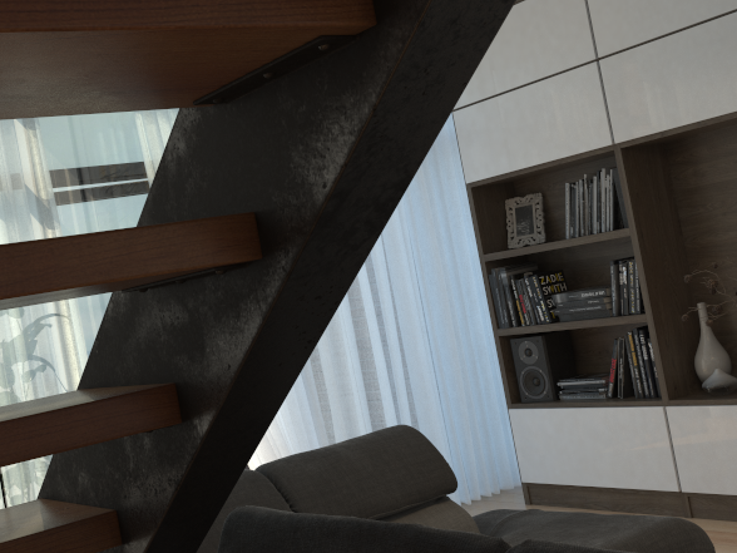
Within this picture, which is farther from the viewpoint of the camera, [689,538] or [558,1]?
[558,1]

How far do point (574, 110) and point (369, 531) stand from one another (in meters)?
4.01

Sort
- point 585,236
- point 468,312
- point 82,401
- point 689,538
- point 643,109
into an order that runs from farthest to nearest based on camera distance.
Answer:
point 468,312, point 585,236, point 643,109, point 689,538, point 82,401

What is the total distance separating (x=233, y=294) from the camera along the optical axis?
1.22 m

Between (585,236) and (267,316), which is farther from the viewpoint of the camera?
(585,236)

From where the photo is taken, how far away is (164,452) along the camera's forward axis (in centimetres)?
141

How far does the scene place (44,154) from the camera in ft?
5.60

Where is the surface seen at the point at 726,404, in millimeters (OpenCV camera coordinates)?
(1507, 538, 4795)

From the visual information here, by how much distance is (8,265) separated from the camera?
1.00m

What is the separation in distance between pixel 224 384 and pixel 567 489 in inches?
181

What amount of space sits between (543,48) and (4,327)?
3.80 metres

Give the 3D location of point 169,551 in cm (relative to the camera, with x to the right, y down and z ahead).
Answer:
(-28, 38, 155)

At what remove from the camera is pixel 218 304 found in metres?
1.25

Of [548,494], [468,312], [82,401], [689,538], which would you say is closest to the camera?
[82,401]

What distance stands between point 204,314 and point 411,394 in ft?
15.6

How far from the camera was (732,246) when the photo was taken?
5.02 meters

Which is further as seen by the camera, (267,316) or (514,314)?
(514,314)

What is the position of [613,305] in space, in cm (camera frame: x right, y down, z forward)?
(113, 13, 523)

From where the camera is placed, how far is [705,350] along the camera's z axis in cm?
504

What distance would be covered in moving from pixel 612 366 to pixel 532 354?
49cm

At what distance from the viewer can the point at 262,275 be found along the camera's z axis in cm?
117

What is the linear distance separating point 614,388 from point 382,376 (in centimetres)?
116

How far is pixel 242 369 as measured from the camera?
1.24 meters
